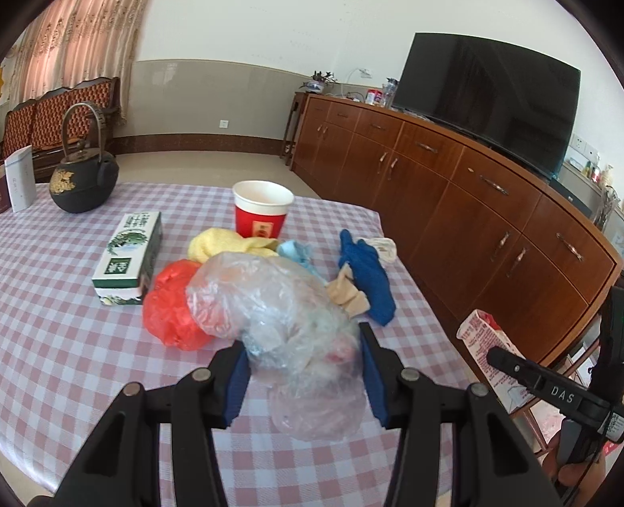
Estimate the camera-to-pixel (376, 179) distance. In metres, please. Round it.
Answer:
1.3 meters.
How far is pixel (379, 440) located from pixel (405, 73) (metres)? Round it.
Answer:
1.9 meters.
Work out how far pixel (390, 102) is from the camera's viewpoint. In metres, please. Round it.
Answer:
1.4 meters.
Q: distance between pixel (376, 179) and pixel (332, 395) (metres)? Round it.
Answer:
1.3 meters.
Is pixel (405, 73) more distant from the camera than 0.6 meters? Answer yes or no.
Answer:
Yes.
